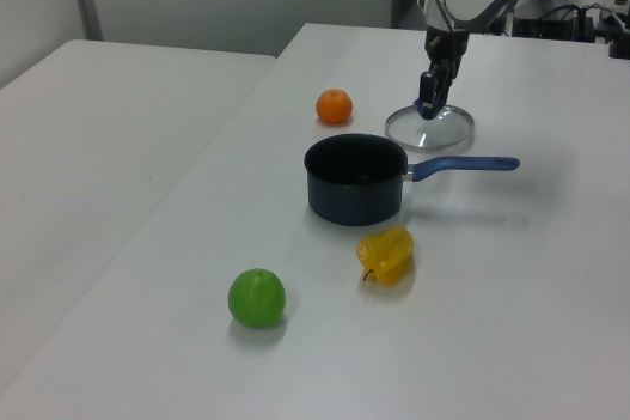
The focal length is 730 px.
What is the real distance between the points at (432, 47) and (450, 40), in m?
0.04
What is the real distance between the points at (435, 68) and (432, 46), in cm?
4.1
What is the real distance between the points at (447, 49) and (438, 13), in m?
0.07
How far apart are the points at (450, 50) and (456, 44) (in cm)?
1.4
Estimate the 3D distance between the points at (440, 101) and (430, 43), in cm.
15.5
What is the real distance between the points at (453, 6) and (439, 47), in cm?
17.0
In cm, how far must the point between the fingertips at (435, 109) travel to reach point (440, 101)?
2.7
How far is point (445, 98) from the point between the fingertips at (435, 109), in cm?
3.0
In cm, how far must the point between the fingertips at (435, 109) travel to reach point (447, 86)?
4.8
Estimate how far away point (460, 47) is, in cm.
128.1
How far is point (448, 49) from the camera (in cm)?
127.9
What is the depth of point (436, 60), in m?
1.30
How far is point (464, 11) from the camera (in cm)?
110.6
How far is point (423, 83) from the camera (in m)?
1.30
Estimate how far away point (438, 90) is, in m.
1.33
